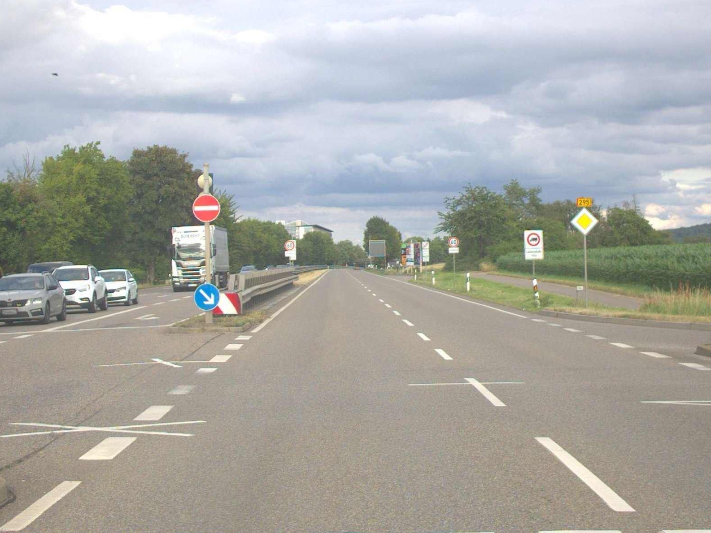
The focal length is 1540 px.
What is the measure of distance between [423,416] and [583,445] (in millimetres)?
2625

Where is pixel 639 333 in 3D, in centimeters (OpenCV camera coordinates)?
(606, 143, 3282)

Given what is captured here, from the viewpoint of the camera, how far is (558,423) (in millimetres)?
14609

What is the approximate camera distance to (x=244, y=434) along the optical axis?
45.2ft

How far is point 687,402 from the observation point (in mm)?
16967

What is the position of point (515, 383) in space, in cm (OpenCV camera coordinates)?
(202, 148, 1947)

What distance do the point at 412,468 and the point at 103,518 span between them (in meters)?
3.01

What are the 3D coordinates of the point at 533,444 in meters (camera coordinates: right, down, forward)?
(1.49, 1.48, 12.92)

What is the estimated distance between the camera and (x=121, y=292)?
59375mm

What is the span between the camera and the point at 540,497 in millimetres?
9934

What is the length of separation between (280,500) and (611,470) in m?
2.83

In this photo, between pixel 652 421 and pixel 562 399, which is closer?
pixel 652 421

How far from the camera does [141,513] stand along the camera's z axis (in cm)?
936

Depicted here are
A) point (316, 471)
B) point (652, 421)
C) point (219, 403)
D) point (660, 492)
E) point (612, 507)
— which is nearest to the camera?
point (612, 507)

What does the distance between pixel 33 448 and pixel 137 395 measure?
5150 millimetres

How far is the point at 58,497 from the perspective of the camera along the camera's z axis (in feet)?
32.6

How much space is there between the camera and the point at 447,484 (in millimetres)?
10617

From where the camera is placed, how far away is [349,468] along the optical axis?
11370mm

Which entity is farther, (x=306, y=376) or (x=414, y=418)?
(x=306, y=376)

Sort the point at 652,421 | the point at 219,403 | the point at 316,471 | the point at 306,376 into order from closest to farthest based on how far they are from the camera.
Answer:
the point at 316,471 → the point at 652,421 → the point at 219,403 → the point at 306,376

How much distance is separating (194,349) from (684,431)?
13.0 meters

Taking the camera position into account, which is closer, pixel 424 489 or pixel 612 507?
pixel 612 507

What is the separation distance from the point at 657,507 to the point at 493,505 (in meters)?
1.01
